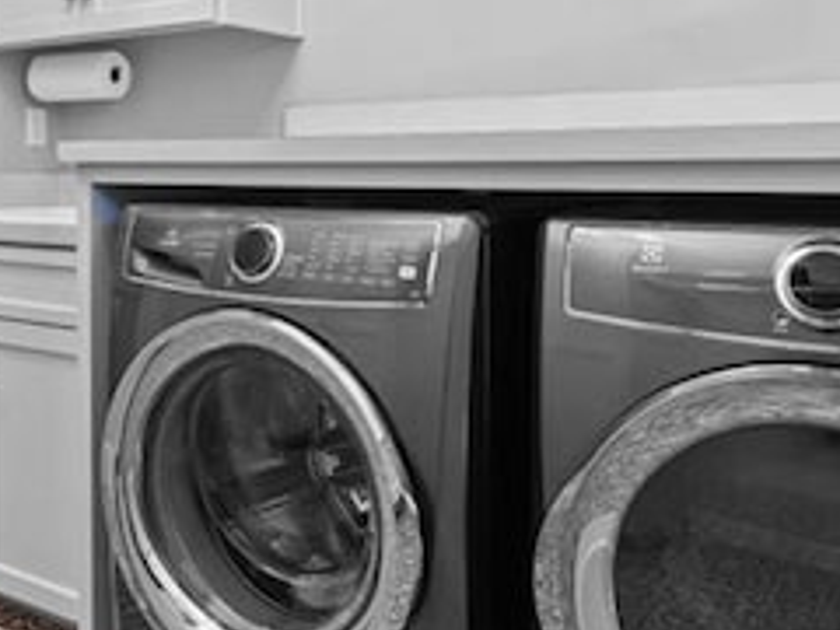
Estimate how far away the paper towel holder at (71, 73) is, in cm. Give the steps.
Edge pixels: (23, 79), (132, 74)
Real span ≈ 28.2 cm
Apparent span = √((132 − 23)² + (79 − 74)²) = 109 px
Focal length ≈ 990 px
Distance = focal length × real span / apparent span = 990 × 28.2 / 109 = 256.1 cm
